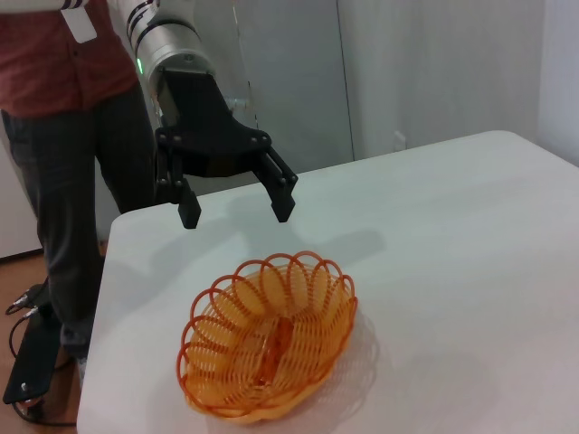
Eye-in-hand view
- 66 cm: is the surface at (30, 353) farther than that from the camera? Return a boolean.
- true
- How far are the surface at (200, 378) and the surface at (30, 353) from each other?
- 122.8 cm
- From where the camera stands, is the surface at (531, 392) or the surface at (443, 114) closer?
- the surface at (531, 392)
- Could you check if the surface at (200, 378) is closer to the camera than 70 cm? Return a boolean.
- true
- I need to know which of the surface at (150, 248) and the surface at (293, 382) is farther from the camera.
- the surface at (150, 248)
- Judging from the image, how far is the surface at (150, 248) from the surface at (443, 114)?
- 74.0 cm
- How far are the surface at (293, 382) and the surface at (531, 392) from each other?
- 17.8 cm
